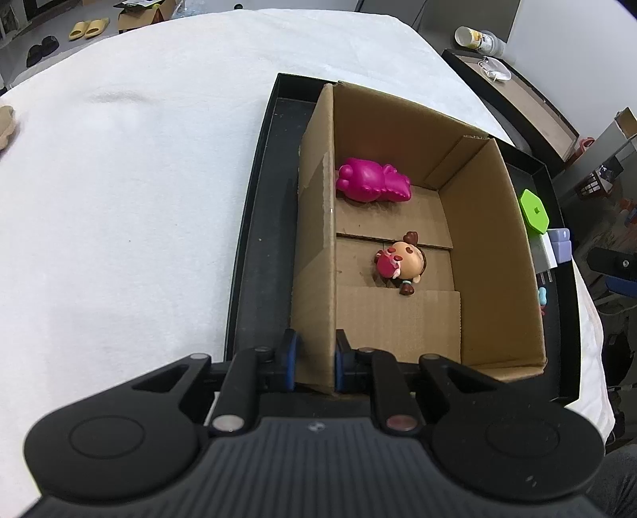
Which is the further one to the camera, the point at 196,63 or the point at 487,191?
the point at 196,63

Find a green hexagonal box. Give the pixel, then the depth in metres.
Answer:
[534, 210], 0.274 metres

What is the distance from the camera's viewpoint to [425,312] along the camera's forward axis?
227 mm

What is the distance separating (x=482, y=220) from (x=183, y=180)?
261 mm

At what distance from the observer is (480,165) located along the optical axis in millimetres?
216

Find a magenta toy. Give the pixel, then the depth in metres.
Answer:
(372, 181), 0.227 metres

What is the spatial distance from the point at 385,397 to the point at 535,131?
0.609 meters

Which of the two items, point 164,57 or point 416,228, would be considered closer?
point 416,228

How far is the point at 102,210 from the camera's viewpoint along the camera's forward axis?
0.213 metres

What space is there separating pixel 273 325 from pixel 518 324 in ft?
0.588

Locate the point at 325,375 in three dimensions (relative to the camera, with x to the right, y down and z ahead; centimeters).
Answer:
(0.4, 4.6, 12.0)

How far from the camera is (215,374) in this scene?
0.091 meters

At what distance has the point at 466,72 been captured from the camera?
46.1 centimetres

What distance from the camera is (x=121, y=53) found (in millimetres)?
288

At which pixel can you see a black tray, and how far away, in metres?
[259,255], 0.228 metres

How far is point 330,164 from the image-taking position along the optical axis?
0.150 m

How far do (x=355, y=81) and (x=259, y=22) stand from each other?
0.701 feet

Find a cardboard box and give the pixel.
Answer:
(490, 255)

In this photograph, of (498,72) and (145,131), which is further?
(498,72)

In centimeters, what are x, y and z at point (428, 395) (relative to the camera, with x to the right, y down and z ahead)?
(3.4, 3.9, 7.9)

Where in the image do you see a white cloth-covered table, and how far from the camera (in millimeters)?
[120, 199], 221 millimeters

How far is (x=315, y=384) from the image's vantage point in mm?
129
